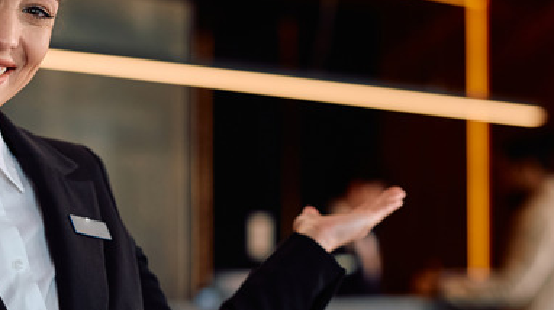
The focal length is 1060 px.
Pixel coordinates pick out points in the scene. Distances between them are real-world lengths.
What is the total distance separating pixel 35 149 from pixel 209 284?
5.28m

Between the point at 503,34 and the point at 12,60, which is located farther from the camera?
the point at 503,34

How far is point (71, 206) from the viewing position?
3.65ft

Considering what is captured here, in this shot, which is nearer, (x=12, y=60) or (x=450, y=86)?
(x=12, y=60)

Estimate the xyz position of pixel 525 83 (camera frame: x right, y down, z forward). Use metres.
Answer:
(1.41, -0.41, 6.24)

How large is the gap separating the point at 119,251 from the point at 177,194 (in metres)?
5.00

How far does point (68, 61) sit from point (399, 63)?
452 cm

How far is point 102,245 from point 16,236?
0.36 ft

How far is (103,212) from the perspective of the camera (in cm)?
119

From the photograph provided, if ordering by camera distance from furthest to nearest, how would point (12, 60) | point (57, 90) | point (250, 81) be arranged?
point (57, 90) → point (250, 81) → point (12, 60)

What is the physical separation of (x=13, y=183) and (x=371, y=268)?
4.99 meters

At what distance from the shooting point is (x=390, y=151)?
7.24m

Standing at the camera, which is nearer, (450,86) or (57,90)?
(57,90)

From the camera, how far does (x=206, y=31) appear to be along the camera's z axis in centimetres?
650

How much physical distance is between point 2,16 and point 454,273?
227 inches

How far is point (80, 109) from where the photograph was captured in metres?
5.69

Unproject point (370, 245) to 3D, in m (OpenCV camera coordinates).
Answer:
(0.53, 0.52, 6.17)

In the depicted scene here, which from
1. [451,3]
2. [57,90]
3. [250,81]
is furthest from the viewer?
[451,3]

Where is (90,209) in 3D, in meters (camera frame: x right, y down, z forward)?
(-0.20, 0.06, 1.15)

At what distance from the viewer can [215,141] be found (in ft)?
21.5

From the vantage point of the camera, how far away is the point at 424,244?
6.91 meters

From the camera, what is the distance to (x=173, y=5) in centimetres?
611

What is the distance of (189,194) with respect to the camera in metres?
6.20
